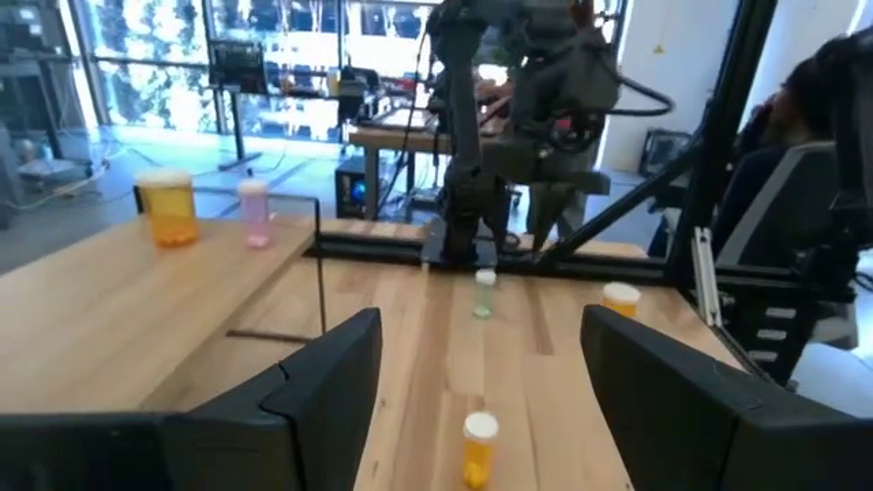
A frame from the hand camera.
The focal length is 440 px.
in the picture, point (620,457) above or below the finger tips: Below
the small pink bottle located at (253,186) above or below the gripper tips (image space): Above
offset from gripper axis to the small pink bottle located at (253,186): Left by 7 inches, then down by 1 inch
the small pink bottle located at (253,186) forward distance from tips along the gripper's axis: 12 inches
